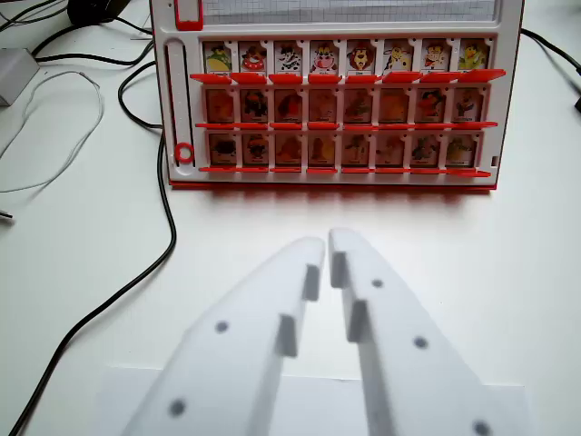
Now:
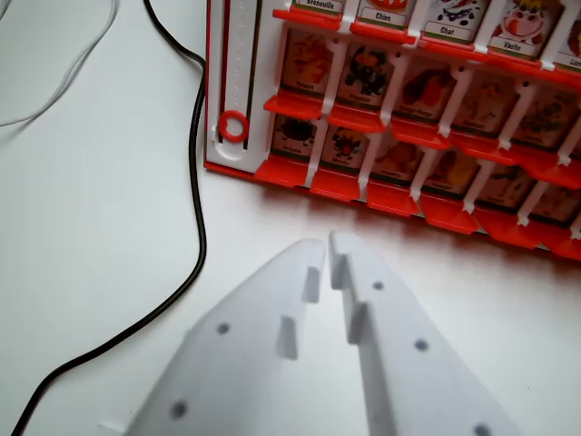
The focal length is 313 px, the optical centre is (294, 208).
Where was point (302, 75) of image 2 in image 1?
[220, 114]
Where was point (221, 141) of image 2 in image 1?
[178, 164]
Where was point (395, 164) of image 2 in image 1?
[289, 155]
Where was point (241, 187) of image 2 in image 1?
[197, 194]
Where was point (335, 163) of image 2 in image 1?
[253, 163]
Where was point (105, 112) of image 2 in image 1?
[99, 169]
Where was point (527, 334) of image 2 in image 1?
[401, 239]
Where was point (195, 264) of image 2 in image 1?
[168, 246]
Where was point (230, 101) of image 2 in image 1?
[179, 137]
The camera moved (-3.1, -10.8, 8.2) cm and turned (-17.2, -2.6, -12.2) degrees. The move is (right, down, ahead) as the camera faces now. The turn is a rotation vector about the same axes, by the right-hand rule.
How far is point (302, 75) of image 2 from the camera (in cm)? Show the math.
Match in image 1: (220, 114)
Lens distortion: small
Without the rotation = (220, 114) rotated by (17.2, 2.6, 12.2) degrees = (260, -15)
Disparity in y = -15 - 75 = -90 px
Pixels from centre = -15 - 208 = -223 px
Depth = (focal length * move down - pixels from centre * move ahead) / disparity = (313 * (-10.8) - (-223) * 8.2) / (-90) = (-3380.4 - (-1828.6)) / (-90) = -1551.8 / (-90) = 17.2 cm
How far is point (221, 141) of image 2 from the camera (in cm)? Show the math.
Match in image 1: (178, 164)
Lens distortion: small
Without the rotation = (178, 164) rotated by (17.2, 2.6, 12.2) degrees = (206, 38)
Disparity in y = 38 - 141 = -103 px
Pixels from centre = 38 - 208 = -170 px
Depth = (focal length * move down - pixels from centre * move ahead) / disparity = (313 * (-10.8) - (-170) * 8.2) / (-103) = (-3380.4 - (-1394)) / (-103) = -1986.4 / (-103) = 19.3 cm
